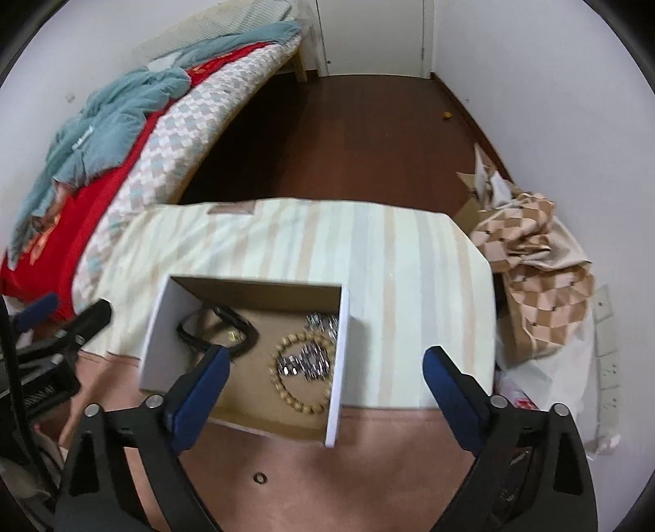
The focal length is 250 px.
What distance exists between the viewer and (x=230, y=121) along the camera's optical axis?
2.171 feet

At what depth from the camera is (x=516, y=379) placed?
0.450 metres

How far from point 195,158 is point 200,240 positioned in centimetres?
34.2

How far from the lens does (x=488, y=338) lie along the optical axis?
0.216 meters

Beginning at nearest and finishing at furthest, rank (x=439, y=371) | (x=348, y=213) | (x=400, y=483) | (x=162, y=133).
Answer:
(x=439, y=371) → (x=400, y=483) → (x=348, y=213) → (x=162, y=133)

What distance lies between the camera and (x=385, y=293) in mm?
255

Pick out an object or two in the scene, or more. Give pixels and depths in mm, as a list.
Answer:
- box (242, 287): 213 mm

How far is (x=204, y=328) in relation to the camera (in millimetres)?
257

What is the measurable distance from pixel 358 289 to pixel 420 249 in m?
0.083

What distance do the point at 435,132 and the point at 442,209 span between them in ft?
1.893

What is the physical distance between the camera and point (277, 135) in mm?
1175

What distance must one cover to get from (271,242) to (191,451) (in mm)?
265

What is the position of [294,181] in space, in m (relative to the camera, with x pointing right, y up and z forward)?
(-0.129, 0.401, 0.986)

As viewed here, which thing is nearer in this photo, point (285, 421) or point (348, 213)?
point (285, 421)

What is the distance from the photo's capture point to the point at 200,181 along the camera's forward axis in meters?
1.062

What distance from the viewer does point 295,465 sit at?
7.38 inches

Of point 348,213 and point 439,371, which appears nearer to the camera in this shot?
point 439,371

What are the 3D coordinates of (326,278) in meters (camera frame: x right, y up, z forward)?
(0.001, 0.000, 0.271)
